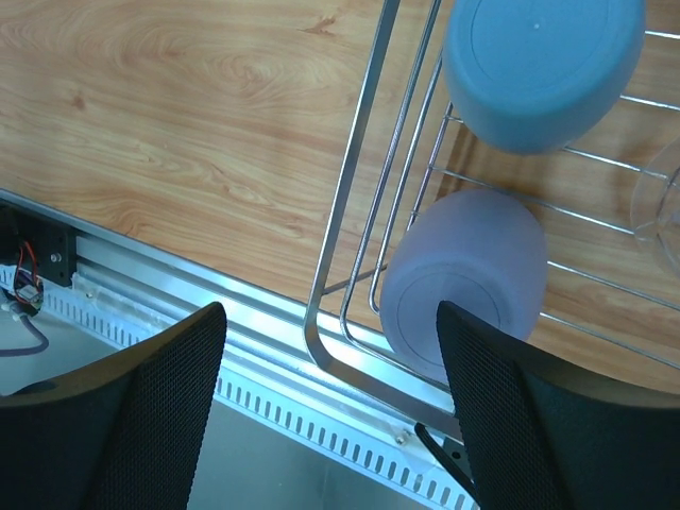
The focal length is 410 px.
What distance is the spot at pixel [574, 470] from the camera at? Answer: The range from the camera to the spot at pixel [574, 470] is 6.5cm.
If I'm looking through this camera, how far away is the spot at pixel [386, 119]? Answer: The distance from the camera to the spot at pixel [386, 119] comes out to 27.5cm.
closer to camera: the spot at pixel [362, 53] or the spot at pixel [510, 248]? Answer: Of the spot at pixel [510, 248] and the spot at pixel [362, 53], the one nearer the lens is the spot at pixel [510, 248].
